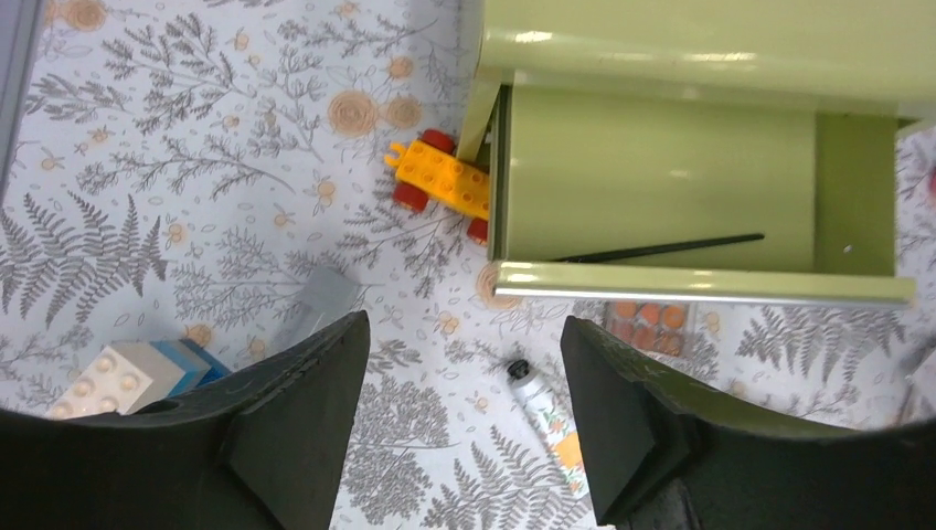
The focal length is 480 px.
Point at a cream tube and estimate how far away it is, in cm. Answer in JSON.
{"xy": [551, 419], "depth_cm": 35.2}
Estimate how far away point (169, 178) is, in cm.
36.2
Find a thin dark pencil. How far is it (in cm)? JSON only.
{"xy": [673, 247], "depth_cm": 31.5}
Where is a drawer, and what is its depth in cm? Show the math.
Position in the image: (625, 171)
Endpoints: (492, 189), (893, 205)
Size in the image = √((893 - 492)² + (205 - 189)²) = 401 px
Physical size ≈ 24.3 cm
Depth = focal length · physical size / size in the image = 480 · 24.3 / 401 = 29.1 cm
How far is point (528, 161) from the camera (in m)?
0.307
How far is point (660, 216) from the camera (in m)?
0.316
